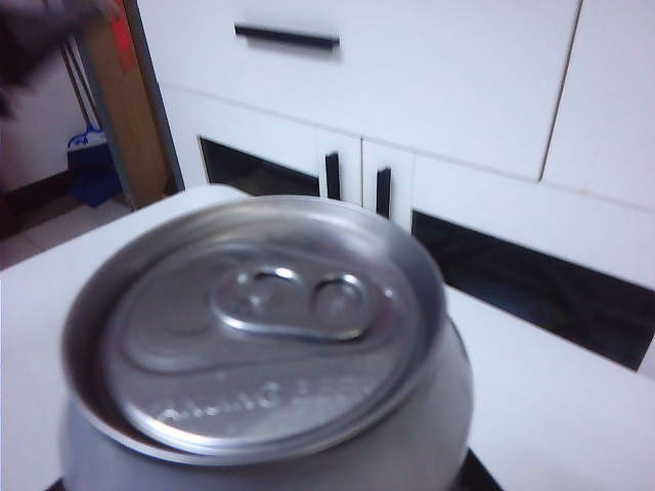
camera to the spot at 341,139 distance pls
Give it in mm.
554
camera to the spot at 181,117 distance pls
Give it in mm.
752
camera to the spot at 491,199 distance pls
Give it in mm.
464
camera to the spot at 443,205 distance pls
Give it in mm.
505
